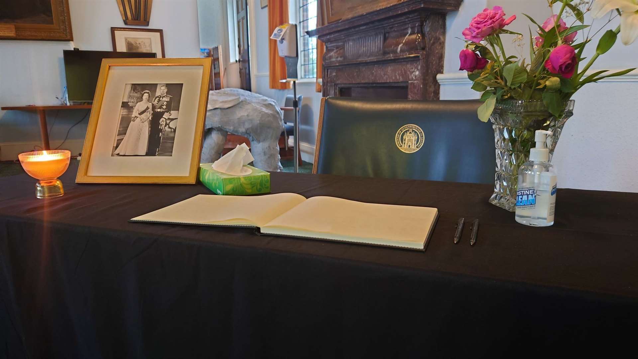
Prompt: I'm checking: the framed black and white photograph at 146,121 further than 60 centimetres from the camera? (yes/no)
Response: Yes

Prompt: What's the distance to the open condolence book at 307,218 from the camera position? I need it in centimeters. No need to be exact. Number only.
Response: 98

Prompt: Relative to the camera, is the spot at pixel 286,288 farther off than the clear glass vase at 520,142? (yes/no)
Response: No

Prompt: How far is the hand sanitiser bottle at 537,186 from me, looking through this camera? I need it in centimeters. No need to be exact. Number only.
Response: 95

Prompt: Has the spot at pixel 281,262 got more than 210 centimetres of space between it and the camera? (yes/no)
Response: No

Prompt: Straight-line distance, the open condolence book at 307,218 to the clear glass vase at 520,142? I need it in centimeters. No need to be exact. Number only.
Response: 43

